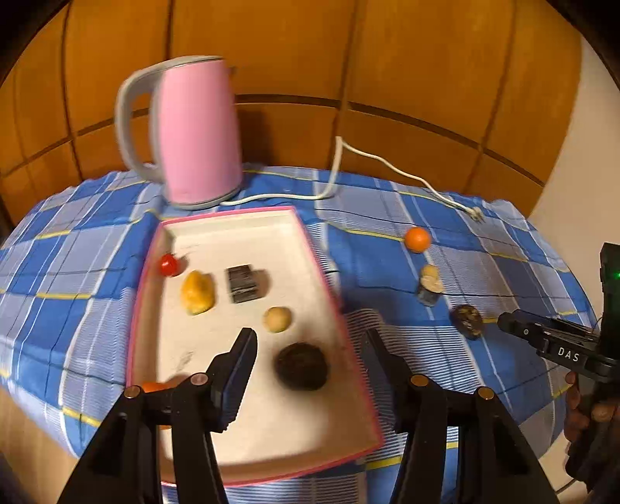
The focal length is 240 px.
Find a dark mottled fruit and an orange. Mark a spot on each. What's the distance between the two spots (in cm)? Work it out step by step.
Dark mottled fruit: at (302, 368), depth ≈ 17.4 cm
Orange: at (416, 239), depth ≈ 32.1 cm
Difference in the image plane ≈ 20.3 cm
Depth difference = 32.1 - 17.4 = 14.7 cm
Distance = √(difference in the image plane² + depth difference²) = √(20.3² + 14.7²) = 25.1 cm
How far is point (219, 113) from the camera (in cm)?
26.6
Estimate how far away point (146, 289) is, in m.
0.21
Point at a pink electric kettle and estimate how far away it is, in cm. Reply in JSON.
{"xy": [192, 116], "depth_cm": 24.3}
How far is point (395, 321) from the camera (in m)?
0.25
